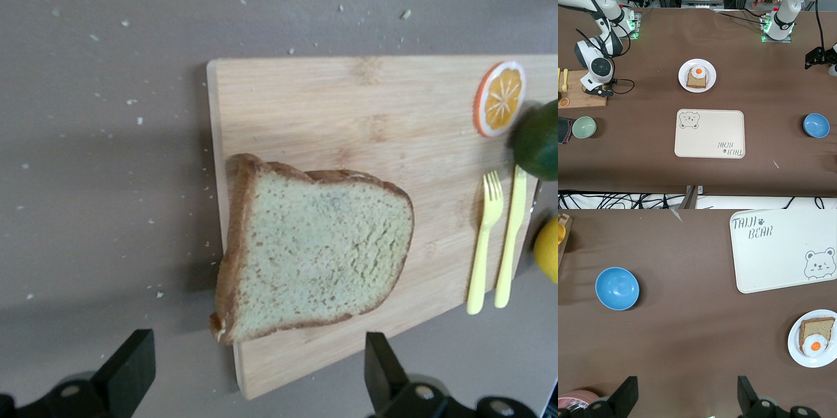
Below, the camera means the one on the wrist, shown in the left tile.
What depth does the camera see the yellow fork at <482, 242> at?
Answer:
roughly 335 mm
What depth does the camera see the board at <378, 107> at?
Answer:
roughly 235 mm
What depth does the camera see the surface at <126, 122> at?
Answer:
roughly 185 mm
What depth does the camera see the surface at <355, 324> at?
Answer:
roughly 298 mm
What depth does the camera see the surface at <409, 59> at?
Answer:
roughly 233 mm
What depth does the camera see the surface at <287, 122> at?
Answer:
roughly 210 mm
